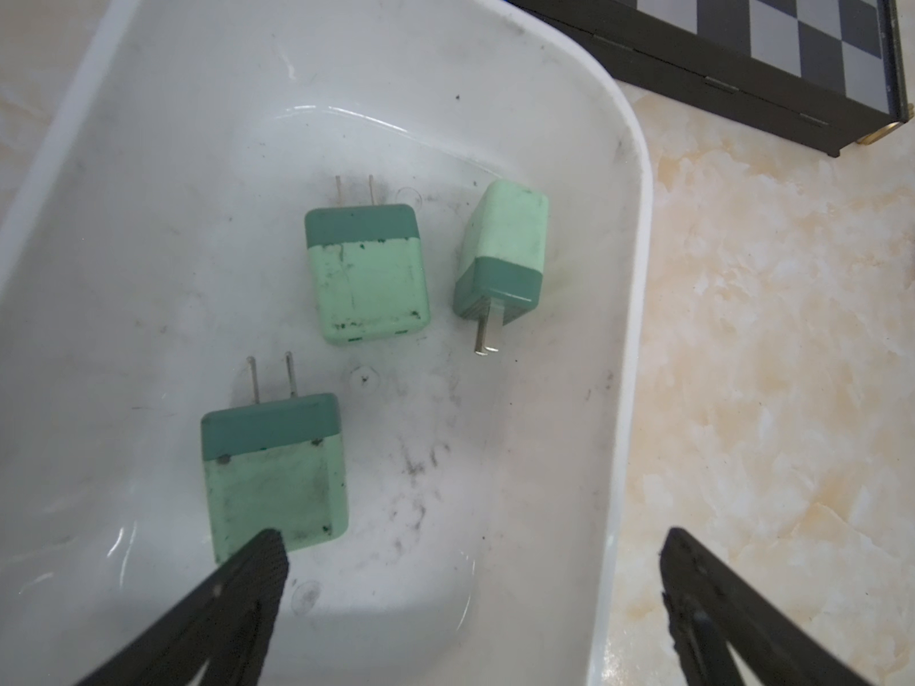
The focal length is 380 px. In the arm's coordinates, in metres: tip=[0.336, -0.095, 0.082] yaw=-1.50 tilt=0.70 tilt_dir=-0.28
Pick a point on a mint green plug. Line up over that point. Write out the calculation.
Mint green plug: at (363, 241)
Where the gripper would land: (431, 495)
Offset right in the image ≈ -0.031 m
Offset up in the image ≈ 0.089 m
Image right, in the arm's axes = (cos(yaw), sin(yaw)) = (cos(-1.50), sin(-1.50)) = (0.071, -0.997)
Image up, in the arm's axes = (-sin(yaw), cos(yaw)) = (0.997, 0.071)
Move = offset right * image right + offset up * image up = -0.031 * (0.071, -0.997) + 0.089 * (0.997, 0.071) = (0.087, 0.037) m
New position = tip + move = (0.336, -0.095) + (0.087, 0.037) = (0.423, -0.058) m
Distance to move = sqrt(0.087^2 + 0.037^2) = 0.095 m
Lined up before moving (within 0.02 m)? 0.095 >= 0.02, so no
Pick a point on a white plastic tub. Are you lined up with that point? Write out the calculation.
White plastic tub: at (143, 279)
Where the gripper would land: (431, 495)
Offset right in the image ≈ -0.098 m
Offset up in the image ≈ 0.071 m
Image right, in the arm's axes = (cos(yaw), sin(yaw)) = (cos(-1.50), sin(-1.50)) = (0.071, -0.997)
Image up, in the arm's axes = (-sin(yaw), cos(yaw)) = (0.997, 0.071)
Move = offset right * image right + offset up * image up = -0.098 * (0.071, -0.997) + 0.071 * (0.997, 0.071) = (0.064, 0.103) m
New position = tip + move = (0.336, -0.095) + (0.064, 0.103) = (0.400, 0.008) m
Distance to move = sqrt(0.064^2 + 0.103^2) = 0.121 m
Lined up (within 0.02 m)? 0.121 >= 0.02, so no
